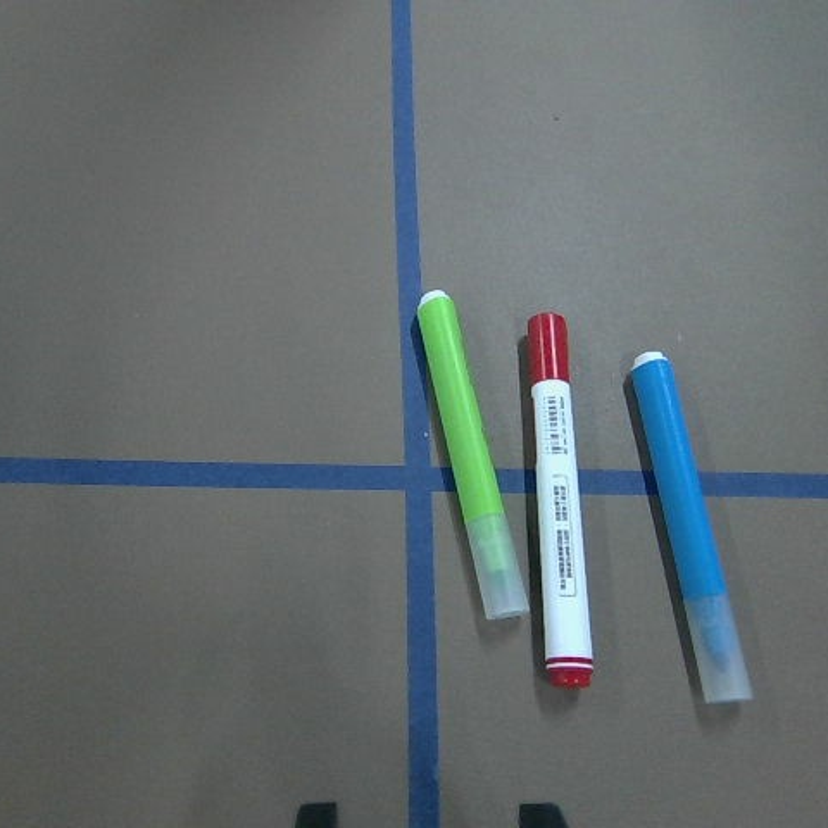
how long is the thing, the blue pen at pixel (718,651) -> 13.0 centimetres
